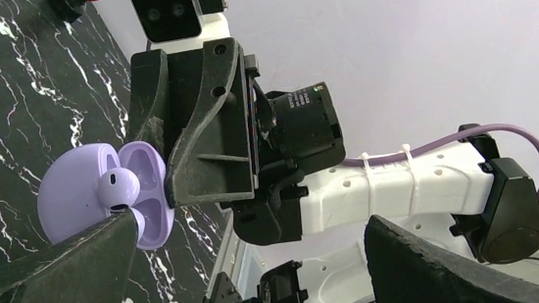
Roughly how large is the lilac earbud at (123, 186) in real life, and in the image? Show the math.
Physical span: about 1.6 cm
Endpoints: (99, 198), (138, 179)
Apparent span = sqrt((138 - 99)^2 + (198 - 179)^2) = 43 px
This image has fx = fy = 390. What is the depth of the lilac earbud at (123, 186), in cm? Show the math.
Distance from the camera = focal length * physical span / apparent span = 390 * 1.6 / 43 = 14.5 cm
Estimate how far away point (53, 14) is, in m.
0.488
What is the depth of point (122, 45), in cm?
63.3
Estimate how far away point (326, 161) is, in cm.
33.3
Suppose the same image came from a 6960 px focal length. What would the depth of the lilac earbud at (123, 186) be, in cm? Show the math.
Distance from the camera = focal length * physical span / apparent span = 6960 * 1.6 / 43 = 259.0 cm
